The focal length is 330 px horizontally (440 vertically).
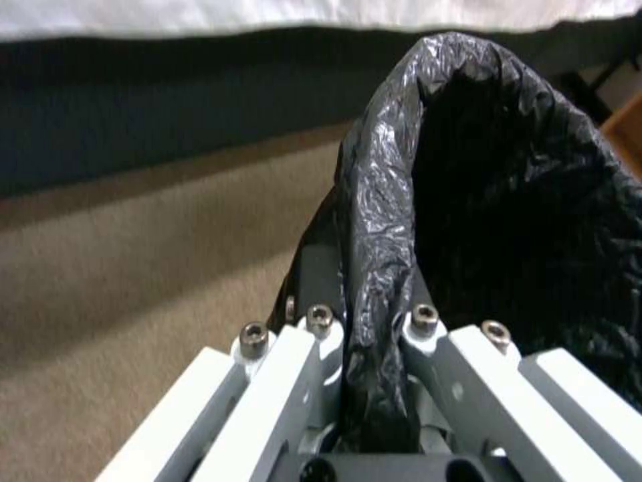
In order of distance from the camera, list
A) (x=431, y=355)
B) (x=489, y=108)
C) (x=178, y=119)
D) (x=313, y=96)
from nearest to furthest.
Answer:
1. (x=431, y=355)
2. (x=489, y=108)
3. (x=178, y=119)
4. (x=313, y=96)

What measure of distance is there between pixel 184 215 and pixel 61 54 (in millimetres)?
312

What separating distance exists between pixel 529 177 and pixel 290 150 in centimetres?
46.1

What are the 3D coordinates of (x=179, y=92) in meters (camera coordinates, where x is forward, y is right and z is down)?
(0.229, -0.098, -0.077)

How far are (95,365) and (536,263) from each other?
423 millimetres

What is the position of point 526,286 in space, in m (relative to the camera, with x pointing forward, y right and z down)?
(0.225, 0.145, 0.025)

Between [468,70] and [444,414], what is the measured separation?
0.12 m

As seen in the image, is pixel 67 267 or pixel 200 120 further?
pixel 67 267

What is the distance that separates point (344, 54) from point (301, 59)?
4.9 centimetres

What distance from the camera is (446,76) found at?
145mm

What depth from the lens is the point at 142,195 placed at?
456 mm

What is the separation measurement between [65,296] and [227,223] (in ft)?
0.68

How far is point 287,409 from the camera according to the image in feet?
0.23

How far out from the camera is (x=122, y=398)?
35.0cm

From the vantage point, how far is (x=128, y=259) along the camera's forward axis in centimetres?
41.1

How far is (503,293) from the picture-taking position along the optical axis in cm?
23.0

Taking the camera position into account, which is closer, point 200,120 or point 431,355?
point 431,355

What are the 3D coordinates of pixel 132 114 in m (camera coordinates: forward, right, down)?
(0.221, -0.127, -0.064)

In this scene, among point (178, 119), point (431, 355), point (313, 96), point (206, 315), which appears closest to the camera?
point (431, 355)

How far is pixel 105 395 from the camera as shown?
344 millimetres

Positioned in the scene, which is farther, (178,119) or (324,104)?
(324,104)

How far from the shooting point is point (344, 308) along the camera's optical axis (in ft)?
0.33

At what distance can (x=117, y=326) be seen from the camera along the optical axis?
376mm
